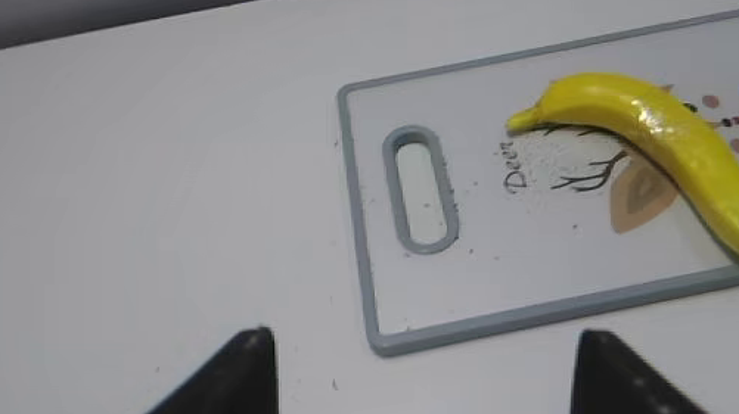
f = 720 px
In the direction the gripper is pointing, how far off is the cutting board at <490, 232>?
That'd be 311 mm.
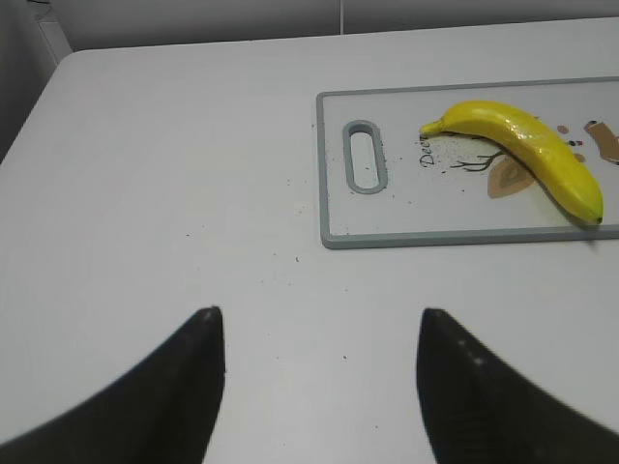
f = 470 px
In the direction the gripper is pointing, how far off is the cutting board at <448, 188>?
That'd be 330 mm.
